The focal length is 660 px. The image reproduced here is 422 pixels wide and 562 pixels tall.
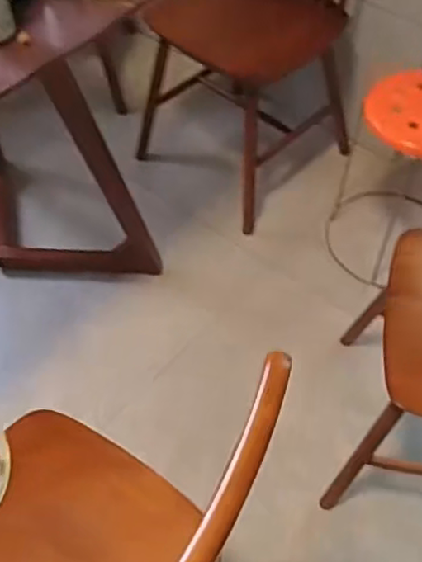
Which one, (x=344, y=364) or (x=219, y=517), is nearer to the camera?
(x=219, y=517)

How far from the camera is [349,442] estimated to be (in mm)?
1463

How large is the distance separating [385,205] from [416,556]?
94.1 cm

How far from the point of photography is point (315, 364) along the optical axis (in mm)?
1596

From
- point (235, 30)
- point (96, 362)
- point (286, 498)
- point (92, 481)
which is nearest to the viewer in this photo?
point (92, 481)

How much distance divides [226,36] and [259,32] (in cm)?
8.5

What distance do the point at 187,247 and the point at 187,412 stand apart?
0.493m

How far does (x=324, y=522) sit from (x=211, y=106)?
4.246 ft

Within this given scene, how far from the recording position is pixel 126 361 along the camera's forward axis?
157.6 centimetres

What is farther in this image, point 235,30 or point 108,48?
point 108,48

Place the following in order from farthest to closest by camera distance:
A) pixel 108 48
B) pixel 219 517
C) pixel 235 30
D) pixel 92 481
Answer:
pixel 108 48 → pixel 235 30 → pixel 92 481 → pixel 219 517

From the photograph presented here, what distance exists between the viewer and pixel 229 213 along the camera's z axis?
1.906 metres

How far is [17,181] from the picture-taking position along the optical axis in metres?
1.872

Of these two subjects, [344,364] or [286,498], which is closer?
[286,498]

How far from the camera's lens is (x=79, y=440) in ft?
3.114

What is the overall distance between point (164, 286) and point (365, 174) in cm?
61.4

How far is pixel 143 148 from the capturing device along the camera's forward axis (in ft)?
6.611

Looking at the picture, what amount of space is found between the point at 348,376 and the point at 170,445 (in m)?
0.438

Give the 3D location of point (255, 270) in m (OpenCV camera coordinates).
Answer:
(0.119, -0.018, 1.768)

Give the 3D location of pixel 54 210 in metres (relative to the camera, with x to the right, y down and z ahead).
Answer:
(-0.435, -0.186, 1.913)

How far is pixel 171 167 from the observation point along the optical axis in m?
2.194

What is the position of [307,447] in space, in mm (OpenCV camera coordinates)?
(224, 389, 1481)

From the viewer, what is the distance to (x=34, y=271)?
176.4 cm
